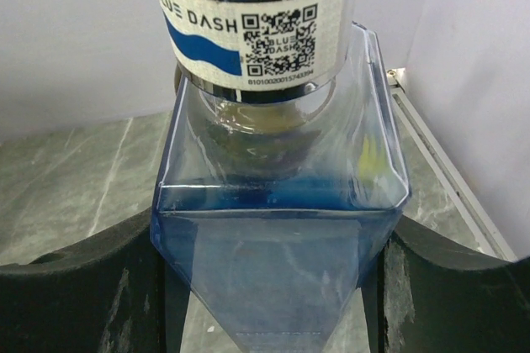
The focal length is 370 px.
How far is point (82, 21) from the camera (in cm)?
36.1
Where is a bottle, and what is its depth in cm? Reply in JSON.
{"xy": [283, 189], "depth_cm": 7.0}
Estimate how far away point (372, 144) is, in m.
0.08
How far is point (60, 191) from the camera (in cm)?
38.5
